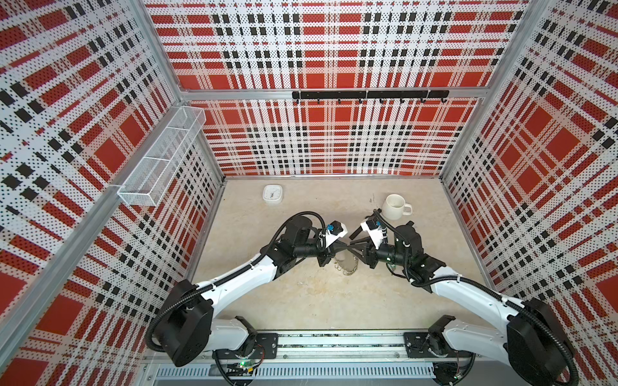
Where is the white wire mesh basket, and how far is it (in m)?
(143, 187), 0.690 m
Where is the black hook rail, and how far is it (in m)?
(361, 95), 0.922 m
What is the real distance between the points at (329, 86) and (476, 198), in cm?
78.5
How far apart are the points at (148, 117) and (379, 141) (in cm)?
92.6
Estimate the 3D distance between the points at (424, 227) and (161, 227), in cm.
104.8
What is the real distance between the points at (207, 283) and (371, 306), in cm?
58.4
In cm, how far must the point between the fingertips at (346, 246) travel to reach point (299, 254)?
17.4
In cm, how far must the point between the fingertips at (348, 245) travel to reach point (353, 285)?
19.9
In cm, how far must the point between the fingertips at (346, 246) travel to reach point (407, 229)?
20.7
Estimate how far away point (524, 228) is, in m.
0.780
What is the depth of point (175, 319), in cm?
44.3
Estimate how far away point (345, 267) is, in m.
0.907
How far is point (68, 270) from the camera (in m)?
0.500
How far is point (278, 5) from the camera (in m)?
0.724
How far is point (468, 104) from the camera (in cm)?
97.6
